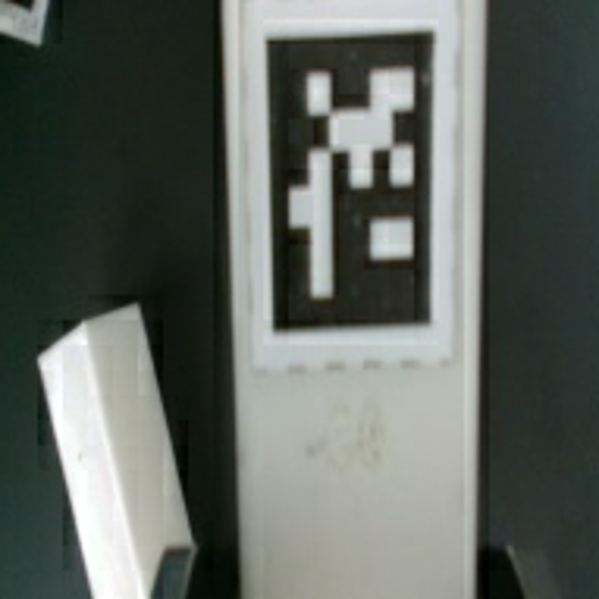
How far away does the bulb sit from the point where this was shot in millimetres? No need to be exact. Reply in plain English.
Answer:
I'd need a view that shows the bulb, and this one doesn't.
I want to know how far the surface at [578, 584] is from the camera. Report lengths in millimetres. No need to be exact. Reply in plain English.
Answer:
Maybe 152 millimeters.
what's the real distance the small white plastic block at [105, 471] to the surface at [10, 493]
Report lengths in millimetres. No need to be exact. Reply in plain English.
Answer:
Close to 80 millimeters.
